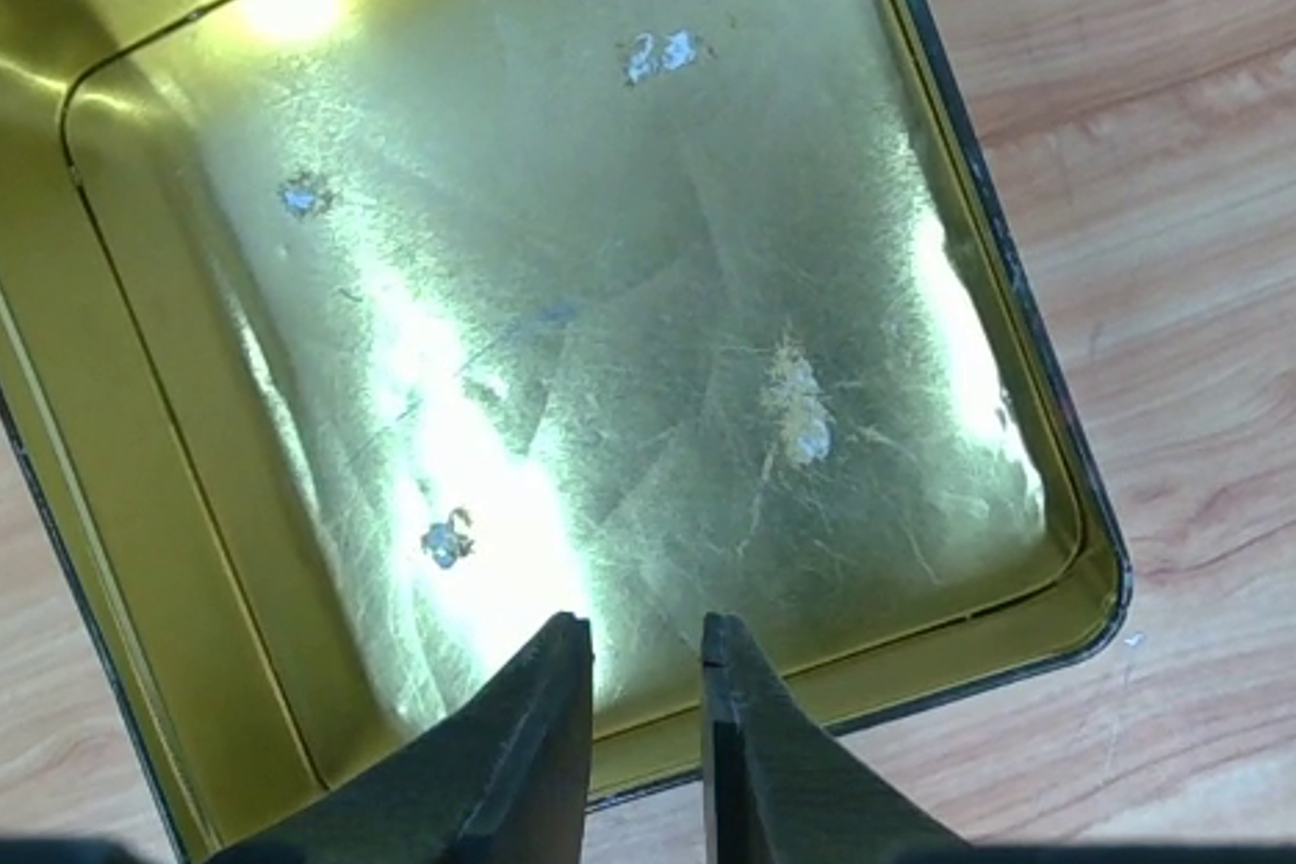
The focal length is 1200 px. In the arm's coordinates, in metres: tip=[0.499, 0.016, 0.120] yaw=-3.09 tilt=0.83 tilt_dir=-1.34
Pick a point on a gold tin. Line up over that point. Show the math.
Gold tin: pixel (438, 153)
Going straight down, the gripper lands at: (750, 565)
Offset right in the image ≈ -0.063 m
Offset up in the image ≈ 0.082 m
Image right, in the arm's axes = (cos(yaw), sin(yaw)) = (cos(-3.09), sin(-3.09)) = (-0.999, -0.052)
Image up, in the arm's axes = (-sin(yaw), cos(yaw)) = (0.052, -0.999)
Move = offset right × image right + offset up × image up = -0.063 × (-0.999, -0.052) + 0.082 × (0.052, -0.999) = (0.067, -0.079) m
Target = tip + move = (0.499, 0.016) + (0.067, -0.079) = (0.566, -0.063) m
Distance to move = √(0.067² + (-0.079)²) = 0.104 m
Lined up already (within 0.02 m)? 0.104 ≥ 0.02, so no
